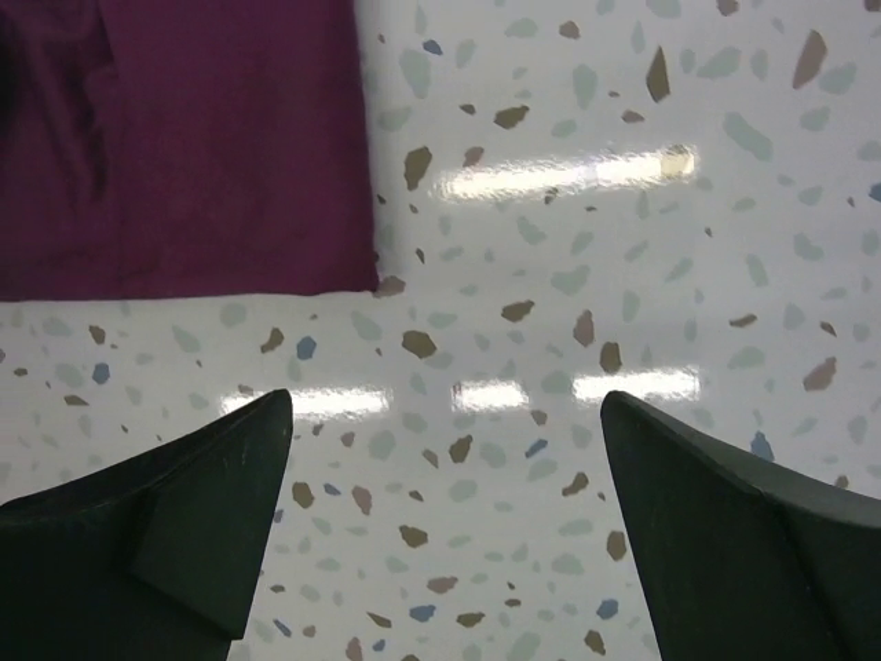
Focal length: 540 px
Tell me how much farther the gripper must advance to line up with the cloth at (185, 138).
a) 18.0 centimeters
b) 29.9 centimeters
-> a) 18.0 centimeters
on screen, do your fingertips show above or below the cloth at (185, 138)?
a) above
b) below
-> b) below
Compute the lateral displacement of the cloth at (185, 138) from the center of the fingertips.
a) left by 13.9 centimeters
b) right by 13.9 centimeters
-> a) left by 13.9 centimeters
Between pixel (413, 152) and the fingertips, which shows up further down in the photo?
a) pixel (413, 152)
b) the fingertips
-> b) the fingertips
